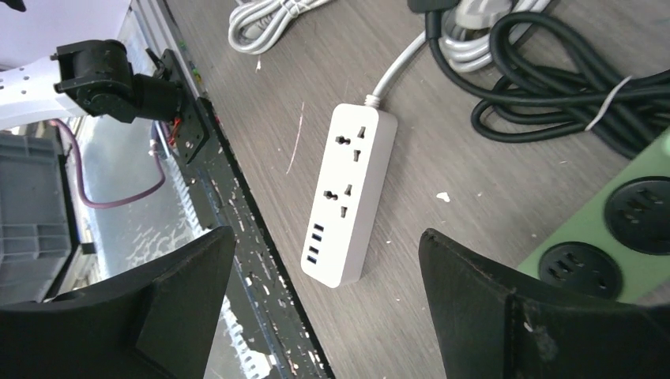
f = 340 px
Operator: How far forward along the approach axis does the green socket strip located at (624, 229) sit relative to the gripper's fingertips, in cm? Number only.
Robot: 0.8
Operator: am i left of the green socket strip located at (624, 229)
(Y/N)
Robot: Y.
